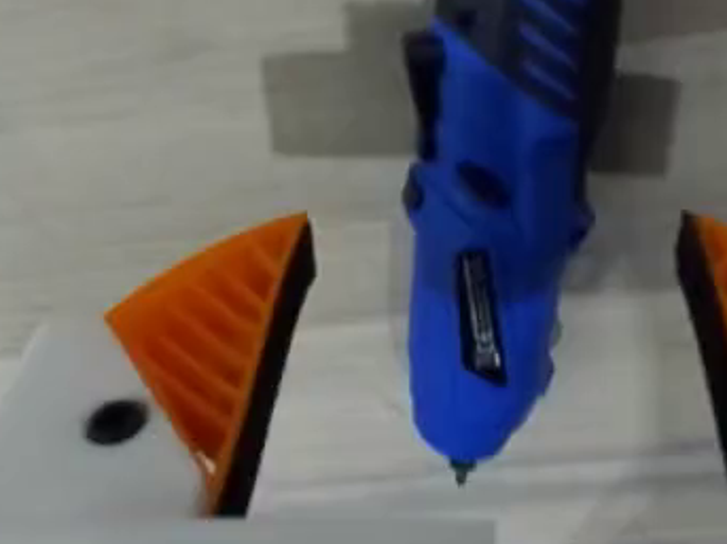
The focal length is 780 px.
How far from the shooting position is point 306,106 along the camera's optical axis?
250mm

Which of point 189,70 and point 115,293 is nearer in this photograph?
point 189,70

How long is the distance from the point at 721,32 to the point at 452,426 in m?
0.152

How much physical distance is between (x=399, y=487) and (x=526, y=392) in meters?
0.112

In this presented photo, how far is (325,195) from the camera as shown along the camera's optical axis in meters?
0.267

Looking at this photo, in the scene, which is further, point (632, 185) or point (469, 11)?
point (632, 185)

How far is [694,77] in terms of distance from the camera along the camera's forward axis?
22.6cm

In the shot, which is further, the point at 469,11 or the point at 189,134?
the point at 189,134

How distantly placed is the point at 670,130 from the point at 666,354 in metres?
0.092

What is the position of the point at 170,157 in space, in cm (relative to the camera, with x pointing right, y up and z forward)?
(-6.2, 3.8, 26.7)

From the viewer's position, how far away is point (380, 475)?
1.104 feet

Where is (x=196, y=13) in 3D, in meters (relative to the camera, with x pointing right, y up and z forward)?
(-0.049, 0.078, 0.240)

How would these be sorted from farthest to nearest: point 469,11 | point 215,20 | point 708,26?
point 215,20
point 708,26
point 469,11

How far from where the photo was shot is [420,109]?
0.216 m

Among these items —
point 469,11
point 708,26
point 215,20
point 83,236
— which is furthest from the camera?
point 83,236

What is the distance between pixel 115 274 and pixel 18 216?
3.7 centimetres

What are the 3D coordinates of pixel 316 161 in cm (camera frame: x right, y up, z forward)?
(-1.5, 3.7, 26.1)

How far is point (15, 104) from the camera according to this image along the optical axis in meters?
0.265

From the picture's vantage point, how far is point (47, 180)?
27.8cm

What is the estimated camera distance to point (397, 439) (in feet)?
1.062

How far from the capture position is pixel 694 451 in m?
0.307

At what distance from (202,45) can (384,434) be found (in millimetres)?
168

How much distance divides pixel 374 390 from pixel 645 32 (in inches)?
6.65
